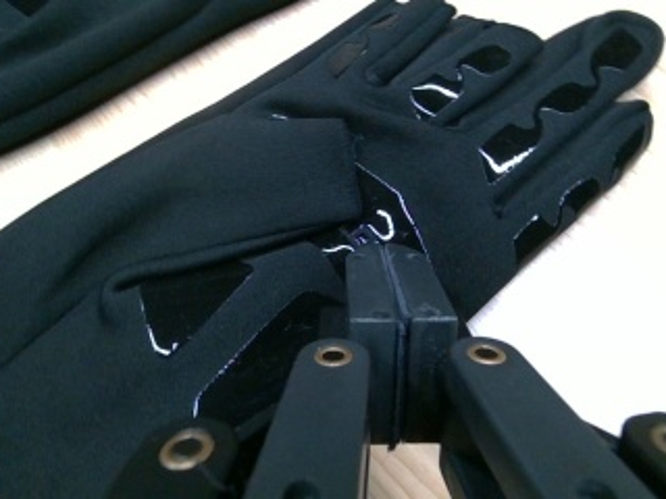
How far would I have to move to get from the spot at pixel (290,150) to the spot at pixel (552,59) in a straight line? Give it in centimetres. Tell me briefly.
About 8.6 cm apart.
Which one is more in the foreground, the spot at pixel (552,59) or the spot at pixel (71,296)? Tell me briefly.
Looks like the spot at pixel (71,296).
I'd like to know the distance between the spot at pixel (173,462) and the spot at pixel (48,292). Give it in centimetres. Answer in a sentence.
It's about 6.8 cm.
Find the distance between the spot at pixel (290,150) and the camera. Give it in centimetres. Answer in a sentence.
I'd estimate 12.3 cm.
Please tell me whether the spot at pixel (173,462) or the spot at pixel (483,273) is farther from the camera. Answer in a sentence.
I think the spot at pixel (483,273).
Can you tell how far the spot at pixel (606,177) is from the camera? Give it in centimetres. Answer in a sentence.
It's roughly 11.2 cm from the lens.
